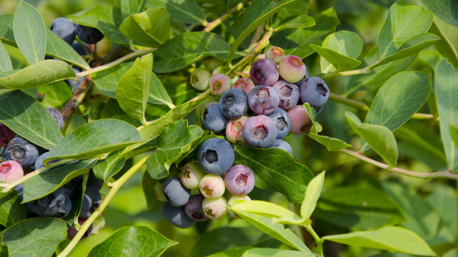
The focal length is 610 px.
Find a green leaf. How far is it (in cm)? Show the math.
Location: (385, 240)
Edges: (323, 237), (435, 253)
Size in pixels = √((435 - 323)² + (253 - 237)²) = 113 px
Real size ≈ 4.6 cm
Depth = focal length · real size / size in pixels = 610 · 4.6 / 113 = 24.8 cm
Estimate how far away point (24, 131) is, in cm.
29.6
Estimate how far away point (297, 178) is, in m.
0.296
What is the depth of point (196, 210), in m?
0.320
